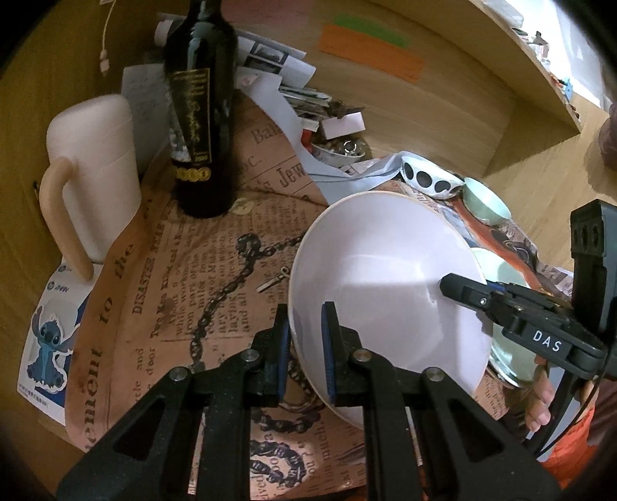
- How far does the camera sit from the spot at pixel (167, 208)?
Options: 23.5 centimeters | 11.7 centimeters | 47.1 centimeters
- 23.5 centimeters
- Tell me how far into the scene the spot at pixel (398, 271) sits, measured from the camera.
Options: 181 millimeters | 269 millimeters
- 181 millimeters
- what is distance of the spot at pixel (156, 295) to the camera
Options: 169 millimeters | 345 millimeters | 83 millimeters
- 169 millimeters
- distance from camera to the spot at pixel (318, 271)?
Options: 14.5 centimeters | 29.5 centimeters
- 14.5 centimeters
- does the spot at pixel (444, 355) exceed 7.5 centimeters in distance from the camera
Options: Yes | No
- Yes
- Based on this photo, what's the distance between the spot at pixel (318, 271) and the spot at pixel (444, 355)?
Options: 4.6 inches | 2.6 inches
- 4.6 inches
